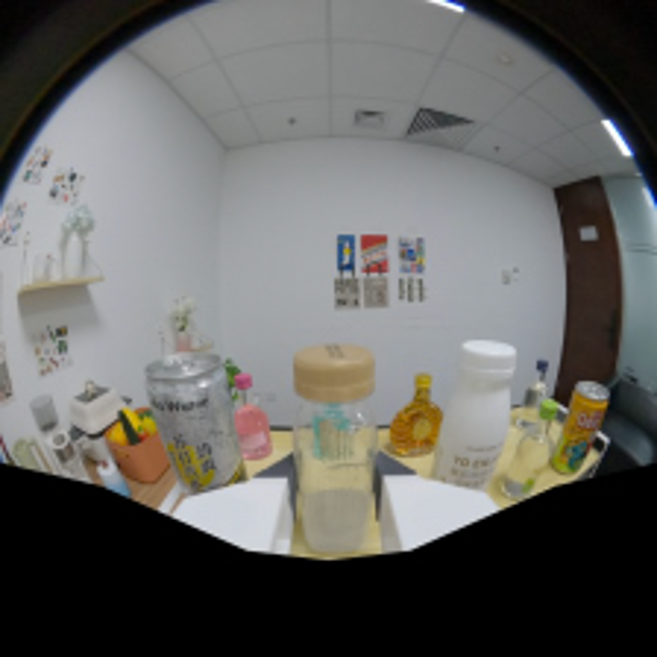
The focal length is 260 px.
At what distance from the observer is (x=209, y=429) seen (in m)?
0.127

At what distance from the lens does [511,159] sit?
1531 millimetres

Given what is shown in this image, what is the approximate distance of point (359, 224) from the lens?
1.858 metres

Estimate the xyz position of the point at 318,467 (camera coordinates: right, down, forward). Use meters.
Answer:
(-0.004, 0.056, 0.093)

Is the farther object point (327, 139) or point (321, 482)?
point (327, 139)

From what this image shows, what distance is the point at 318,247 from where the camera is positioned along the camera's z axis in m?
1.892

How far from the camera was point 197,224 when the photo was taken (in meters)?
1.508

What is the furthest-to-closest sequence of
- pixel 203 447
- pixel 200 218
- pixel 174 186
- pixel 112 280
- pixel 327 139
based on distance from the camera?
1. pixel 327 139
2. pixel 200 218
3. pixel 174 186
4. pixel 112 280
5. pixel 203 447

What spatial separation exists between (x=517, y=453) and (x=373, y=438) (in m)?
0.172

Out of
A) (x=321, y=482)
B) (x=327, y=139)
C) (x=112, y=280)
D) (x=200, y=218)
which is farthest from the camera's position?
(x=327, y=139)

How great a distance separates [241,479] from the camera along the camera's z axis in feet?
0.493

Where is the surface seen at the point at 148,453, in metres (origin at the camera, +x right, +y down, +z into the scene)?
(-0.488, 0.333, 0.500)

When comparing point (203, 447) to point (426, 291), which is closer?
point (203, 447)

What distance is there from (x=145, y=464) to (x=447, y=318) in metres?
2.148

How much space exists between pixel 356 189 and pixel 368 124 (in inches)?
23.37

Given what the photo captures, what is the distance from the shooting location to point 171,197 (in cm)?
113.7

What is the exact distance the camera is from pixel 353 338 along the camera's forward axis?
200.5 centimetres

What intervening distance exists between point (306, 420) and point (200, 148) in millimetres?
2041

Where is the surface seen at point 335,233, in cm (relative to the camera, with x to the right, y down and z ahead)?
(5.5, -74.7, 187.2)

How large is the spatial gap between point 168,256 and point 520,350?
2989 millimetres

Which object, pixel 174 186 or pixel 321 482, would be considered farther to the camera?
pixel 174 186

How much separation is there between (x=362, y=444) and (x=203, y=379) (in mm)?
90

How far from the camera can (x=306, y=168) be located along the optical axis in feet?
5.848
